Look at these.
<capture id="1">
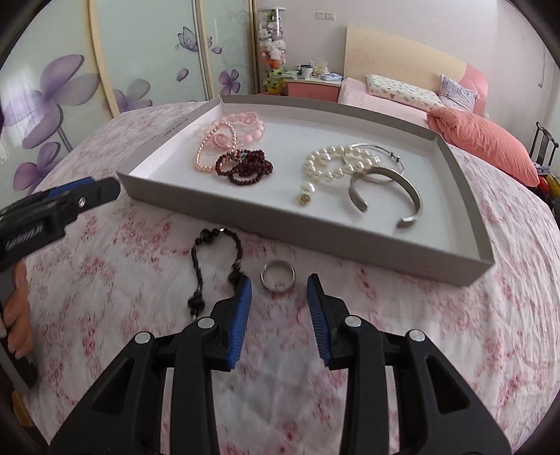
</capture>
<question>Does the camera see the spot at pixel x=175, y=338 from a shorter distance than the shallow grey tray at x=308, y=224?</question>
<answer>yes</answer>
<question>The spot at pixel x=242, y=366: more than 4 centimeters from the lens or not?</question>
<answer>yes</answer>
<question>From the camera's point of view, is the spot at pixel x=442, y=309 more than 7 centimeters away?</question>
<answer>yes</answer>
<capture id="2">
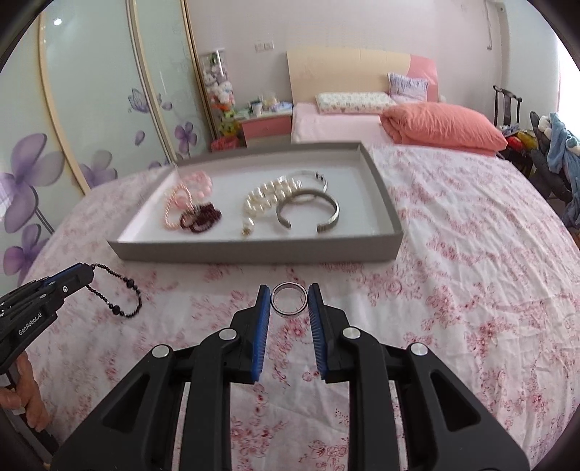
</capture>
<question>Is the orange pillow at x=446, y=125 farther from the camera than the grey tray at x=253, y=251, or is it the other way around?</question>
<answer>orange pillow</answer>
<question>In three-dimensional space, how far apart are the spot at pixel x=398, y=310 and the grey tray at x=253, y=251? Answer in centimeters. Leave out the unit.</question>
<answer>12.6</answer>
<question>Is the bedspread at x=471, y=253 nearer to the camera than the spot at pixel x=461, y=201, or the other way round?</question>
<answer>bedspread at x=471, y=253</answer>
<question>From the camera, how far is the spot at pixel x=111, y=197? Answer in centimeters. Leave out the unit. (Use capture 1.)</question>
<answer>12.0</answer>
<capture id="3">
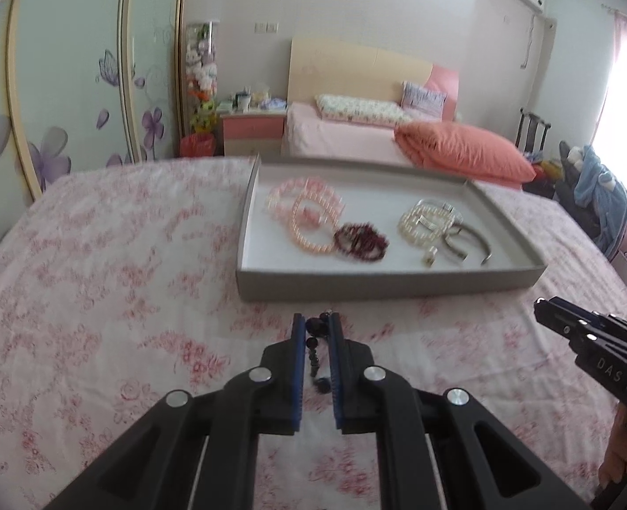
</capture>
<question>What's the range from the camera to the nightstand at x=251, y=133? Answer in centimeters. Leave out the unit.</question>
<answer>172.4</answer>
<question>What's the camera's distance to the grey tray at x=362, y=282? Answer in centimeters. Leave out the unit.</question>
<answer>19.4</answer>
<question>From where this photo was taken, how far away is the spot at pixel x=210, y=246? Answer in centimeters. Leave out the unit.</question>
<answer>24.2</answer>
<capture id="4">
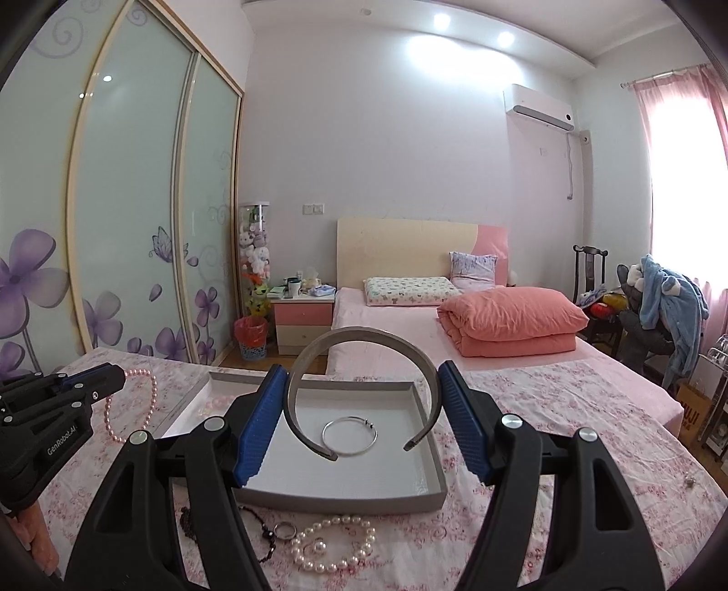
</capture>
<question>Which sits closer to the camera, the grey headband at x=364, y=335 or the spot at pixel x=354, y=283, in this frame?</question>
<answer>grey headband at x=364, y=335</answer>
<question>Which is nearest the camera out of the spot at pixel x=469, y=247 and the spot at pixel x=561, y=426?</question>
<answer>spot at pixel x=561, y=426</answer>
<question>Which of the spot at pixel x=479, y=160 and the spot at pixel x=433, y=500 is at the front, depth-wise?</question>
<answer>spot at pixel x=433, y=500</answer>
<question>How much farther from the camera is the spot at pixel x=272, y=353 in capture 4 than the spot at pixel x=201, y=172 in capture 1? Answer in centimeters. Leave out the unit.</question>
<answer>184.8</answer>
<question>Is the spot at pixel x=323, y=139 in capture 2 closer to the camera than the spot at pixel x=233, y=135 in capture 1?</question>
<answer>no</answer>
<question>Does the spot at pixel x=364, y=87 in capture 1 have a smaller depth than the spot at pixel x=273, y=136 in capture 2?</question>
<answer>yes</answer>
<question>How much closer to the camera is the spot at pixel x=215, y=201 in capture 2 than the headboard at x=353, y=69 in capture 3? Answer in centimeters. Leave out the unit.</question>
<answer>143.1</answer>
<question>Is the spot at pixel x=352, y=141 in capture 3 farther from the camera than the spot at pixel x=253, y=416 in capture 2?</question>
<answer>yes</answer>
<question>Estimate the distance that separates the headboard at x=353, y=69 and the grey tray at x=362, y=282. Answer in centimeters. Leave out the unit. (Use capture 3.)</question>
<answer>211.6</answer>
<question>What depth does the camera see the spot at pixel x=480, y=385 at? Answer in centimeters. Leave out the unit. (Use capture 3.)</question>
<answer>15.8</answer>
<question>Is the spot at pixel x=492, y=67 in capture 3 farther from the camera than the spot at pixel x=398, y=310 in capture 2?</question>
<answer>yes</answer>
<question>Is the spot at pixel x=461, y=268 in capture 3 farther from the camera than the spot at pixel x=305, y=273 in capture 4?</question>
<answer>no</answer>
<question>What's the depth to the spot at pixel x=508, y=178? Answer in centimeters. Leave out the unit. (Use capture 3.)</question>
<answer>109.3</answer>
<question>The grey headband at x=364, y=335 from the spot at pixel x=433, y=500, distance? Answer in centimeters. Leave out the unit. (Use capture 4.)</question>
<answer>18.7</answer>
